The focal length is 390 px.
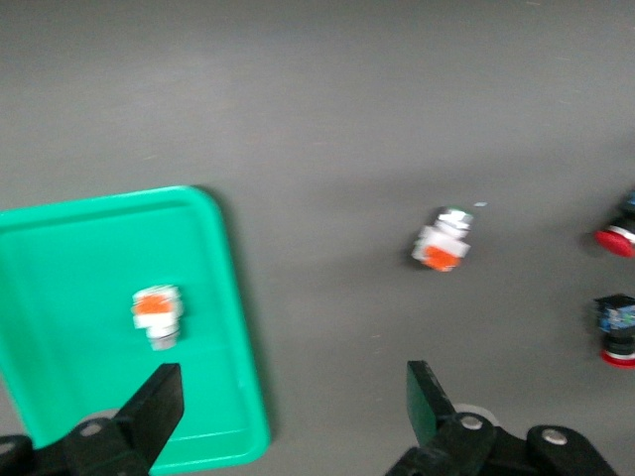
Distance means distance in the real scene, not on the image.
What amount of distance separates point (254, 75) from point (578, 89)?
0.312 meters

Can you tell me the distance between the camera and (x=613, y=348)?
426 millimetres

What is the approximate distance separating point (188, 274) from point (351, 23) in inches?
11.63

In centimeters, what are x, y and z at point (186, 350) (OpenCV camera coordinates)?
(-15.3, 12.3, 43.6)

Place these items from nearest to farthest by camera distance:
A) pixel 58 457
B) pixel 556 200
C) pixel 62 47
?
pixel 58 457, pixel 62 47, pixel 556 200

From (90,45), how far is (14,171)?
14.7 cm

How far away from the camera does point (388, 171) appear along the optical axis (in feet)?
1.267

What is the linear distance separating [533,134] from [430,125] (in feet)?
0.343

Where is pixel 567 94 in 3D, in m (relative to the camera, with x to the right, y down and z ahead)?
(0.239, -0.143, 0.369)

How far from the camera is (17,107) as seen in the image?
1.182 ft

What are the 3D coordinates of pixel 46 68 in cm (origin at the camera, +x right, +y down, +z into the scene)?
(-25.3, -16.0, 35.2)

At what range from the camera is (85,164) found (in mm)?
376

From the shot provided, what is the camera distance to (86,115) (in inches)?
14.32

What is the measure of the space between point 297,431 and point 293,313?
0.162 metres

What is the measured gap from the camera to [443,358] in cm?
44.9

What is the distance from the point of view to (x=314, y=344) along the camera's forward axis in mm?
439

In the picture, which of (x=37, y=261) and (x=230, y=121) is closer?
(x=230, y=121)

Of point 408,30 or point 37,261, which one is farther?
point 37,261

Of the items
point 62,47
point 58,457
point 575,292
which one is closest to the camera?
point 58,457

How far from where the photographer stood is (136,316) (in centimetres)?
42.4

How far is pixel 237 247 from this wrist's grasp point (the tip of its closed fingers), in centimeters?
25.8

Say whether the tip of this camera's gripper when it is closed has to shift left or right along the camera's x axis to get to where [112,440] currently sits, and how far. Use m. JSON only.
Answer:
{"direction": "left", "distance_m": 0.044}

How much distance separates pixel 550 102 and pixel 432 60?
0.124 metres

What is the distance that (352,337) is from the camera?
0.438m

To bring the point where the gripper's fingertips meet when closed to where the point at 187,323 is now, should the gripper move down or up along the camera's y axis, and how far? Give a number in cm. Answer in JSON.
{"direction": "down", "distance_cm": 2.9}

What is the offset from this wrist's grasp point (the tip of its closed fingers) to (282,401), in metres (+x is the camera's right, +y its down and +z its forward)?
(-0.036, 0.129, 0.296)

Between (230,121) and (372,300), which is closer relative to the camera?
(230,121)
